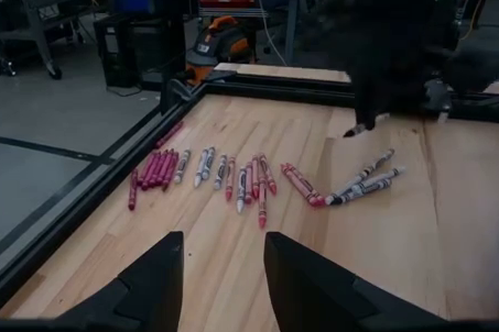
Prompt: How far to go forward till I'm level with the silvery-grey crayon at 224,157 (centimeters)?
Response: Something like 40.8 cm.

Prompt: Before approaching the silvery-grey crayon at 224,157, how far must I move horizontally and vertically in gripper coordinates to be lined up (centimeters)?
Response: It's 2.6 cm to the right and 8.1 cm down.

